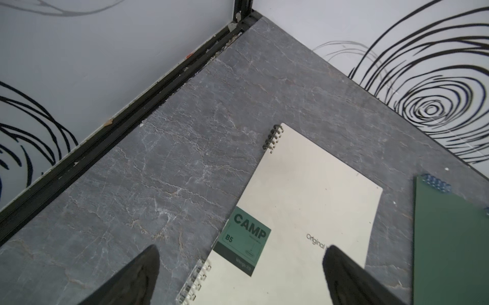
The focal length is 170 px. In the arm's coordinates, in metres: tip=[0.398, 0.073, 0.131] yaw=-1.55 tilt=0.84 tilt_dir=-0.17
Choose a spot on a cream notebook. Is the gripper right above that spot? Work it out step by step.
Cream notebook: at (308, 203)
Where the gripper would land: (222, 234)
Offset right in the image ≈ 0.120 m
Offset up in the image ≈ 0.036 m
Image right, in the arm's axes = (cos(yaw), sin(yaw)) = (cos(-1.55), sin(-1.55)) = (0.021, -1.000)
Image up, in the arm's axes = (-sin(yaw), cos(yaw)) = (1.000, 0.021)
Move = offset right * image right + offset up * image up = 0.120 * (0.021, -1.000) + 0.036 * (1.000, 0.021) = (0.039, -0.119) m
Target = tip + move = (0.398, 0.073) + (0.039, -0.119) = (0.437, -0.046) m
Distance to move = sqrt(0.039^2 + (-0.119)^2) = 0.125 m
Lined up (within 0.02 m)? 0.125 >= 0.02, so no
